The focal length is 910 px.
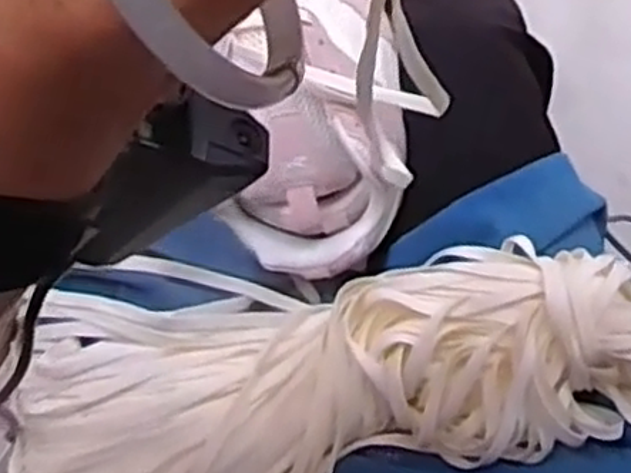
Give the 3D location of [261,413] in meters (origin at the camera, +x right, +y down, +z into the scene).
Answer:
(-0.028, 0.096, 0.523)

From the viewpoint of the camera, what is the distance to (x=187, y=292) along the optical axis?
55.3 centimetres

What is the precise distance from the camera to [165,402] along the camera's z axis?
0.524 m

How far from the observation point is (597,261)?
508 millimetres

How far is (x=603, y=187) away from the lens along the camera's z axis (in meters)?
0.946

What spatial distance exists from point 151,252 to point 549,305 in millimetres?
226

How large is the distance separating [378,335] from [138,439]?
139 mm

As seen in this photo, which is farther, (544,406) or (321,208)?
(321,208)

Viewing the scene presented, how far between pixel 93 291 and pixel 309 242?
126 mm

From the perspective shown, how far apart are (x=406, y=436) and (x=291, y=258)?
0.124 m

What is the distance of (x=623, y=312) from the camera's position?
0.489 meters

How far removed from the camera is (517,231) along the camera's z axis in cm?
52.3

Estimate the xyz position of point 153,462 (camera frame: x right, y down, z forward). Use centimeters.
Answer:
(-8.4, 11.9, 52.0)

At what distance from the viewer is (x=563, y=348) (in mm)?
483

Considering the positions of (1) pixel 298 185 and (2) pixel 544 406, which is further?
(1) pixel 298 185

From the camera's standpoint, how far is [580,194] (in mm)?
554

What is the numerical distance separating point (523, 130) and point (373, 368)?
0.554 feet

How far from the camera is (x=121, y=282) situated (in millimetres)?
537

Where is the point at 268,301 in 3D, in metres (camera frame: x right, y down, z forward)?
(-0.027, 0.038, 0.568)

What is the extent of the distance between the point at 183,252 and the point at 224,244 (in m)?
0.024
